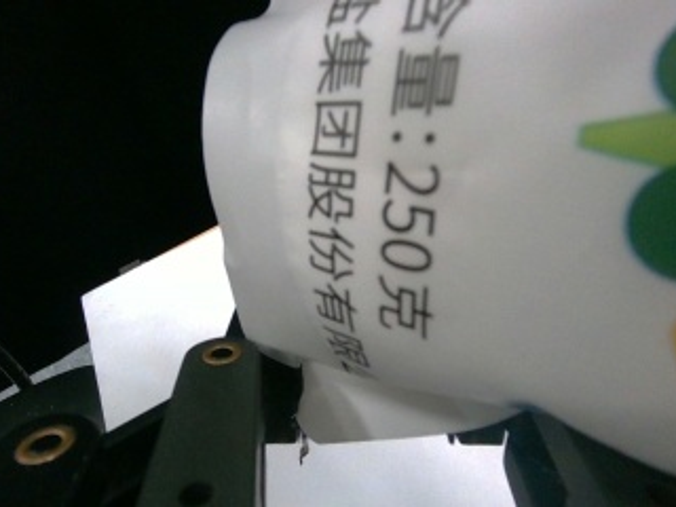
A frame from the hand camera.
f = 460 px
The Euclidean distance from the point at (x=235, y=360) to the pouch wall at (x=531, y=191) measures 0.05 meters.
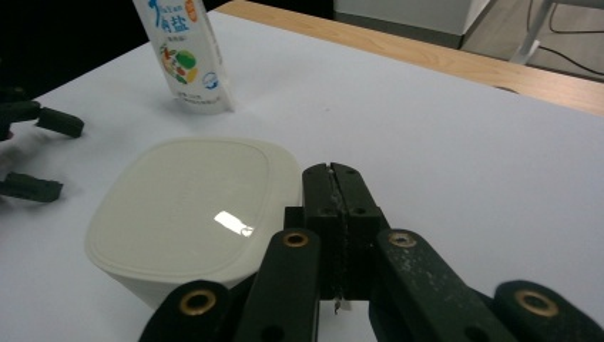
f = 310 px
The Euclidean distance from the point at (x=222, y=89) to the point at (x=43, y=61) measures 0.58 meters.
